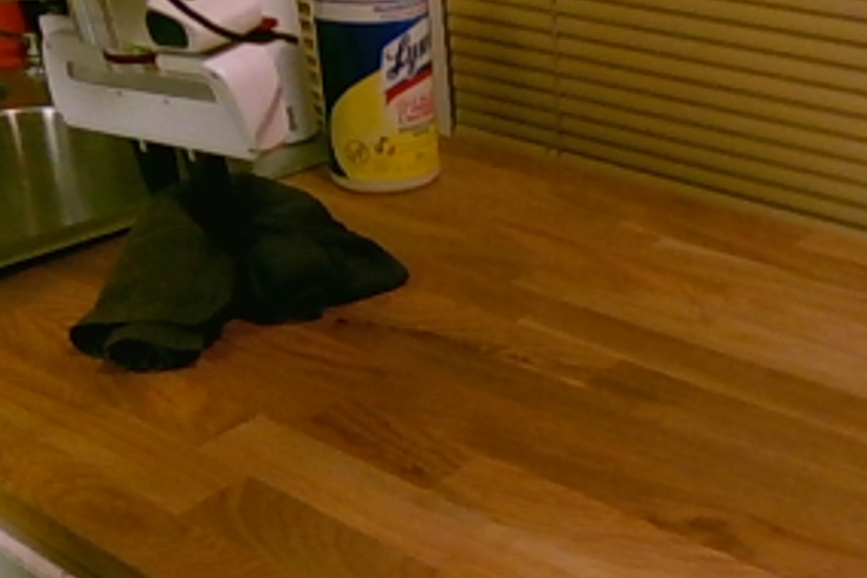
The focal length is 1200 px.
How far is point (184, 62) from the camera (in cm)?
79.0
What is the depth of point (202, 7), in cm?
78.1
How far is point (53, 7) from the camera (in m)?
0.853
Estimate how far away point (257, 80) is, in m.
0.804
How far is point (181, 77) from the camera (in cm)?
81.6
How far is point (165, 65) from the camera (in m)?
0.800
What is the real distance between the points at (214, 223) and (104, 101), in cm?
11.1
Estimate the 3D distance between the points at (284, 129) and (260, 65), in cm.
4.6
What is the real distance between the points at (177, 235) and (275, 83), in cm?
16.6
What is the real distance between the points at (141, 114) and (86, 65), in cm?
5.4
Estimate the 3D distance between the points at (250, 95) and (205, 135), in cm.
5.4
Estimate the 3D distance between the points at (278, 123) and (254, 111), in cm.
2.4
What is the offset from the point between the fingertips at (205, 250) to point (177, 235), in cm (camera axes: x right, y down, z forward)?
-1.7, -1.0, -1.2
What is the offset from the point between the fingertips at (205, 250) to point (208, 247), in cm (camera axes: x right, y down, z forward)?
0.9, 0.1, -2.1
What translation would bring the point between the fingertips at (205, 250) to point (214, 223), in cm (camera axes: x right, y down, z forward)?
1.6, -1.7, -2.8
